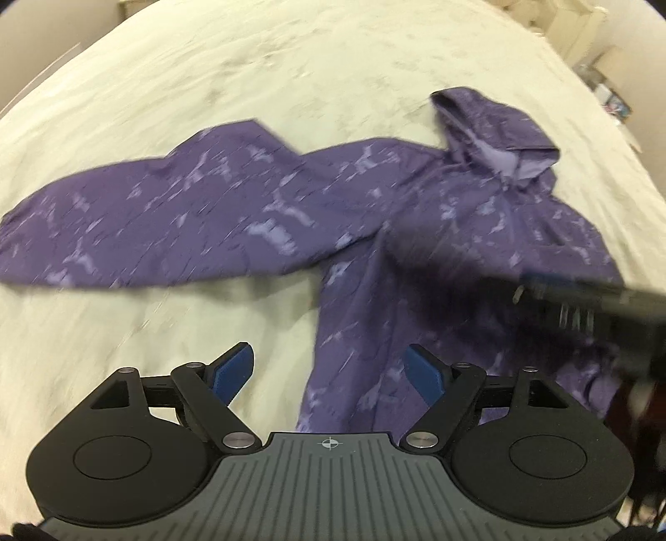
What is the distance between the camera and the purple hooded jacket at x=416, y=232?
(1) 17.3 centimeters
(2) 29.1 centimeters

2

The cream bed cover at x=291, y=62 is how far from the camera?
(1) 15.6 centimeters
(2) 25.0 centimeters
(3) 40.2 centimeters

3

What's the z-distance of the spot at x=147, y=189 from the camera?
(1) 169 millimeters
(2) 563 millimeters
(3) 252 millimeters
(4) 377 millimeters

3

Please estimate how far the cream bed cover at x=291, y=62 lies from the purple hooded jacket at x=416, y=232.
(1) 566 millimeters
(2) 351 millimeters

2

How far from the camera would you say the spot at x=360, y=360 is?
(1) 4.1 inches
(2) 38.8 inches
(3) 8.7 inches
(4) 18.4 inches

3

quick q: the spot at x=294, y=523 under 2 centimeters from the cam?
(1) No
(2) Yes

1

